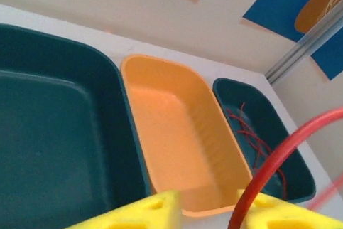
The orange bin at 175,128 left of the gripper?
yes

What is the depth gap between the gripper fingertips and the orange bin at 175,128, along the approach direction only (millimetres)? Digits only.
313

